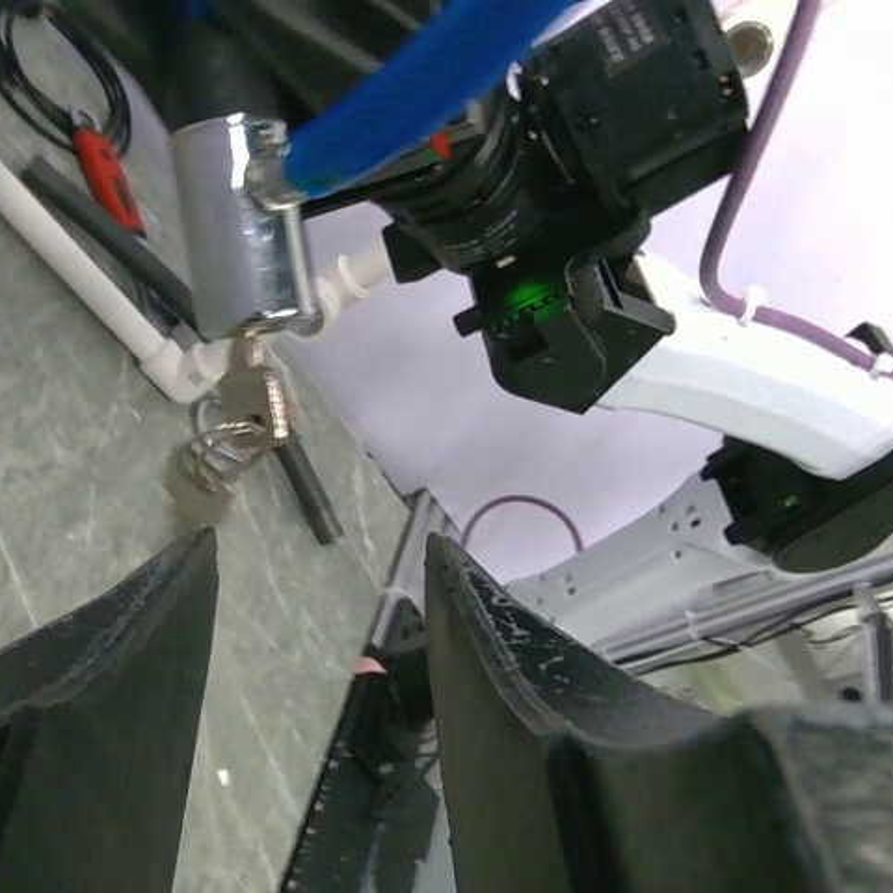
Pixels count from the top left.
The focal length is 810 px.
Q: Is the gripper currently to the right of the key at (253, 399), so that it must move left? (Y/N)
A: Y
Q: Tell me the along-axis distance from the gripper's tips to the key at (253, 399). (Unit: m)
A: 0.028
